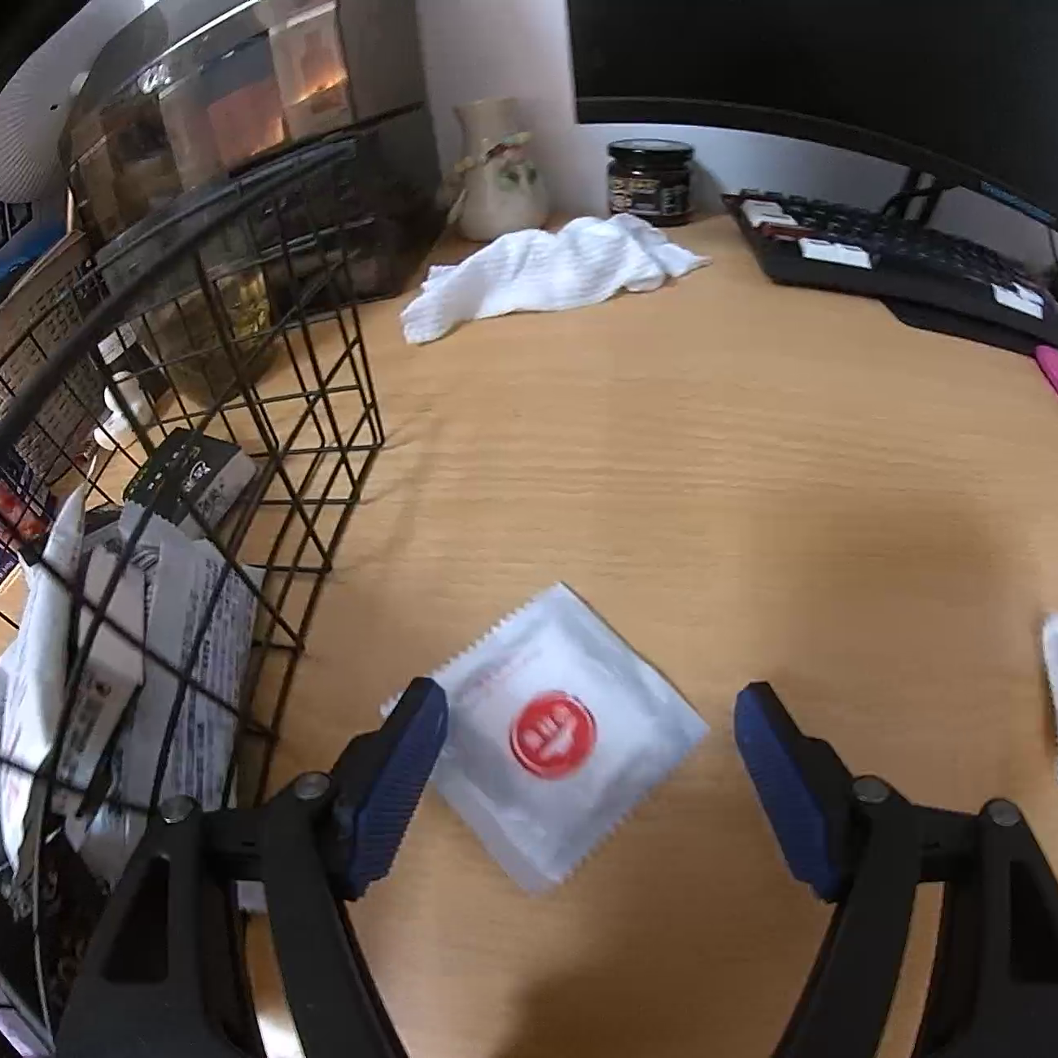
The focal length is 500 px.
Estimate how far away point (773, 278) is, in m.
0.251
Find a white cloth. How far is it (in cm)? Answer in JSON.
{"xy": [553, 273], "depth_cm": 23.1}
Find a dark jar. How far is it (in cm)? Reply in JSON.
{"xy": [651, 181], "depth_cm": 28.3}
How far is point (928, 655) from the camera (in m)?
0.127
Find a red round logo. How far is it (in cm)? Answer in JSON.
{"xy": [561, 733], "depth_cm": 12.2}
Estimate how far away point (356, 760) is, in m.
0.080
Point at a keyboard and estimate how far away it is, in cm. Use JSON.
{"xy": [903, 261], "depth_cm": 24.0}
